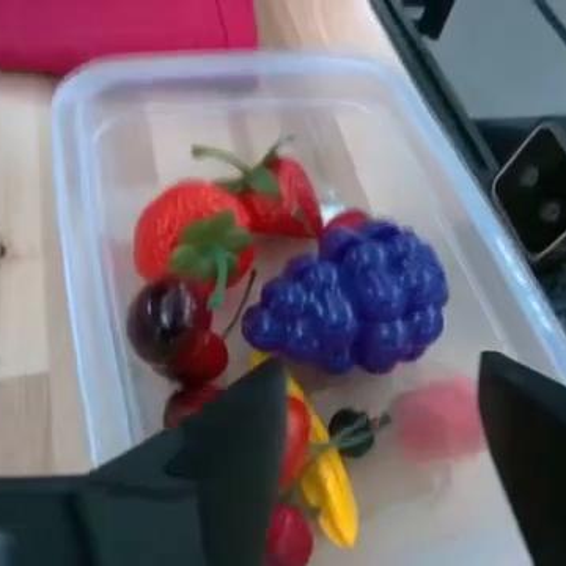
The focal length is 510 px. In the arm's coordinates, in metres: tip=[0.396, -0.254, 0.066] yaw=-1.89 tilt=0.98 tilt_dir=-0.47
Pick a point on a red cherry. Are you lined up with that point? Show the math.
Red cherry: at (288, 535)
Spot straight below the gripper: (333, 445)
Error right in the picture ≈ -0.012 m
Error up in the picture ≈ -0.024 m
Picture right, in the arm's axes = (cos(yaw), sin(yaw)) = (cos(-1.89), sin(-1.89)) = (-0.314, -0.949)
Picture up, in the arm's axes = (-sin(yaw), cos(yaw)) = (0.949, -0.314)
Move = error right · picture right + error up · picture up = -0.012 · (-0.314, -0.949) + (-0.024) · (0.949, -0.314) = (-0.019, 0.019) m
New position = tip + move = (0.396, -0.254) + (-0.019, 0.019) = (0.377, -0.235) m
Length of the move = √((-0.019)² + 0.019²) = 0.027 m
Lined up (within 0.02 m)? 0.027 ≥ 0.02, so no
